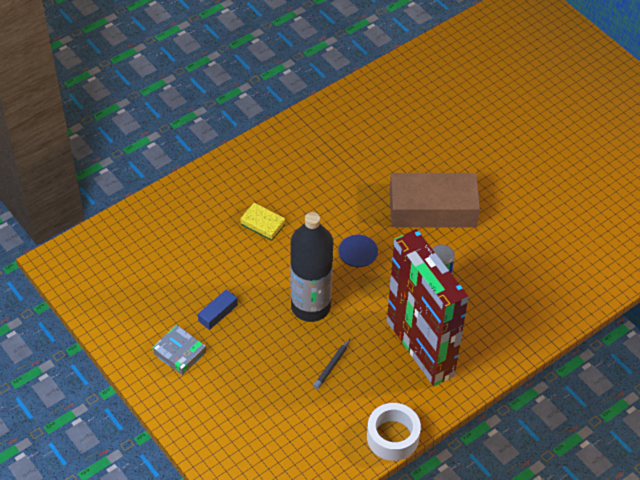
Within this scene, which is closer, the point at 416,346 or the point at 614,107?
the point at 416,346

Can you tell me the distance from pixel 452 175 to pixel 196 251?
60.6cm

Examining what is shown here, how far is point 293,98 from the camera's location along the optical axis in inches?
184.58

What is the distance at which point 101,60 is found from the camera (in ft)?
15.682

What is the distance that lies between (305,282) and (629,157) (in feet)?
2.990

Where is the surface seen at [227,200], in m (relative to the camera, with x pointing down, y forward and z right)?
(-0.091, 3.253, -0.213)

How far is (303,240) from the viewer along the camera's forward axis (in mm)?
2858

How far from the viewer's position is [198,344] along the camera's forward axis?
2.985 m

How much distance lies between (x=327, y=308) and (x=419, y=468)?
39.01 inches

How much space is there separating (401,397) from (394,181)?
0.530m

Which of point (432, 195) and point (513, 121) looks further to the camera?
point (513, 121)

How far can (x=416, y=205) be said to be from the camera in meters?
3.167

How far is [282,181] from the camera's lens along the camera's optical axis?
3.289m

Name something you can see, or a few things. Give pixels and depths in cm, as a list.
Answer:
- box (426,307): 281.6 cm

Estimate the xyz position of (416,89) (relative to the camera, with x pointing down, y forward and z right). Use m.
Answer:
(-0.370, 3.470, 0.237)

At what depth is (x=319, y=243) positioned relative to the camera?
285.9 cm

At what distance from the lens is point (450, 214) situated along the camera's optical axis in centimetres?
317.6

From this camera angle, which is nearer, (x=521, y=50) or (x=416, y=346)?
(x=416, y=346)
